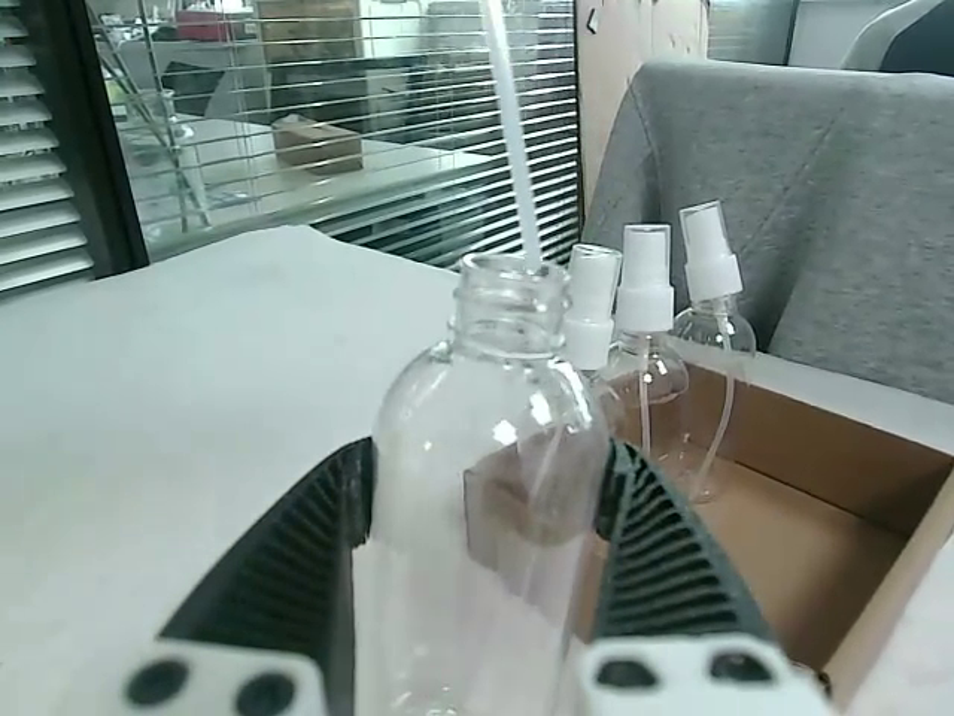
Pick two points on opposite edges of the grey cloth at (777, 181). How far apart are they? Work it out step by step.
Physical span ≈ 19.5 cm
Endpoints: (767, 349), (784, 67)
Apparent span = √((784 - 767)² + (349 - 67)²) = 283 px
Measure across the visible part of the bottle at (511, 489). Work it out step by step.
Physical span ≈ 4.1 cm
Endpoints: (376, 482), (598, 494)
Apparent span = √((598 - 376)² + (494 - 482)²) = 222 px
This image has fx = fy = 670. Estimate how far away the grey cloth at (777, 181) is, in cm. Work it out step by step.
Depth = focal length · physical span / apparent span = 670 · 19.5 / 283 = 46.2 cm
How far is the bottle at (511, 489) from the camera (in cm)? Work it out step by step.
Depth = focal length · physical span / apparent span = 670 · 4.1 / 222 = 12.4 cm
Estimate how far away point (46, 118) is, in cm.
58.7
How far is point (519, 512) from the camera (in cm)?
12.0
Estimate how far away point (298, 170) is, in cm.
88.0
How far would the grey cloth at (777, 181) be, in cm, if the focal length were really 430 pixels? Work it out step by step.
Depth = focal length · physical span / apparent span = 430 · 19.5 / 283 = 29.6 cm
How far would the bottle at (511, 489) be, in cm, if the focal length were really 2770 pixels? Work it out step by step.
Depth = focal length · physical span / apparent span = 2770 · 4.1 / 222 = 51.2 cm
